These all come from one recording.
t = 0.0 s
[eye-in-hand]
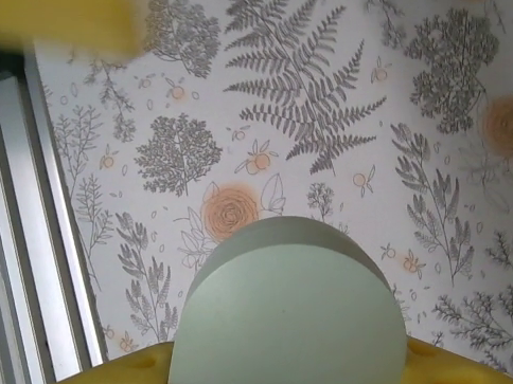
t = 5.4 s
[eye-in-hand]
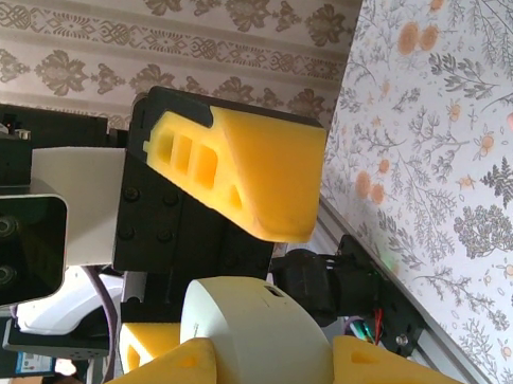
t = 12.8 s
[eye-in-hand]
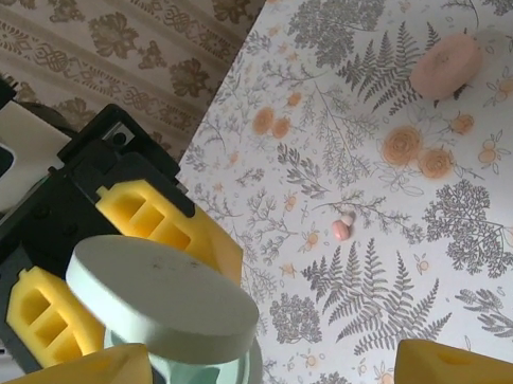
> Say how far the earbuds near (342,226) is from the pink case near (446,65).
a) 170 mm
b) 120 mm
a) 170 mm
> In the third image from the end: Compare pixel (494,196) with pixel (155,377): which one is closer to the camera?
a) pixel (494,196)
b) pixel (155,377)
b) pixel (155,377)
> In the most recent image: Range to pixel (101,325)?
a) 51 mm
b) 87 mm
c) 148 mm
c) 148 mm
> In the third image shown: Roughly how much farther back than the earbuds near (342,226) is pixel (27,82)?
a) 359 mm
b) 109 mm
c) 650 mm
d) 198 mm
d) 198 mm
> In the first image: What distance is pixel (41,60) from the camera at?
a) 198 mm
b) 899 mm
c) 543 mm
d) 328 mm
d) 328 mm
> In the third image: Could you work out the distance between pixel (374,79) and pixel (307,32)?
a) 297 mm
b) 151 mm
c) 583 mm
b) 151 mm
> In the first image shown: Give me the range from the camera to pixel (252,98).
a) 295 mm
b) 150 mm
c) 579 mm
a) 295 mm
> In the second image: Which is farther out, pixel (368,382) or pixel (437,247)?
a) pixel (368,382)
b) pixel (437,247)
b) pixel (437,247)
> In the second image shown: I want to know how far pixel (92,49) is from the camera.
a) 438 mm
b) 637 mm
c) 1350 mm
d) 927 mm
b) 637 mm
